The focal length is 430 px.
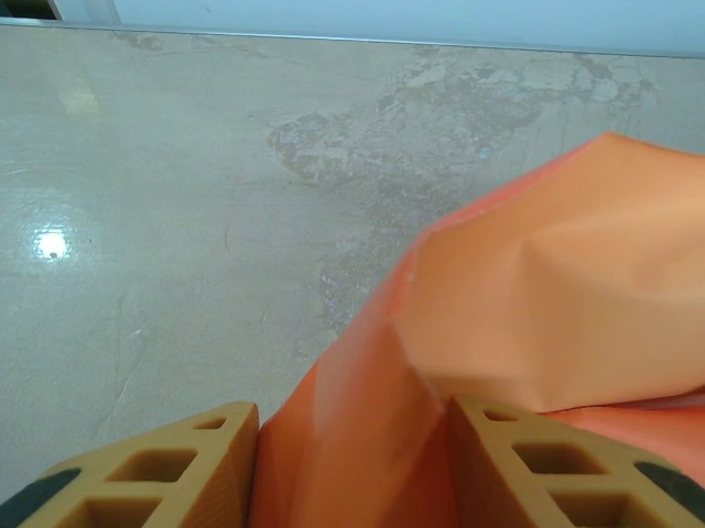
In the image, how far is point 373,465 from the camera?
0.266 ft

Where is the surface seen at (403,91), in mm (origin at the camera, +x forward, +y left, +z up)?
(393, -51, 156)

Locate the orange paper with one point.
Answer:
(529, 298)

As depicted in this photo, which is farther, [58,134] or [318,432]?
[58,134]

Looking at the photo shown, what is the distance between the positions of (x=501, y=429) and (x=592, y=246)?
50mm

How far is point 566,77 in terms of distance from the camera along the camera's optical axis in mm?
427

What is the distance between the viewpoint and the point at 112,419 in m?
0.22

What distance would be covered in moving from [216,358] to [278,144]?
0.586 feet

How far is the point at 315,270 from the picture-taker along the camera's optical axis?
284 mm

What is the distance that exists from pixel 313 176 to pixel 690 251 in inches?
10.24

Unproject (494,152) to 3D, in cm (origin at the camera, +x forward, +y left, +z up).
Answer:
(35.8, -12.2, 9.1)

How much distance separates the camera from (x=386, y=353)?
84mm

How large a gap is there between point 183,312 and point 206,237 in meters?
0.06

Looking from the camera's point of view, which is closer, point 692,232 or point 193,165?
point 692,232

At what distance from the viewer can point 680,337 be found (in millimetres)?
99

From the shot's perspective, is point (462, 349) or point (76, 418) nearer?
point (462, 349)

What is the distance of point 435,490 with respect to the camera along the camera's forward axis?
0.282 feet

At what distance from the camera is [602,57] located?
1.478 ft
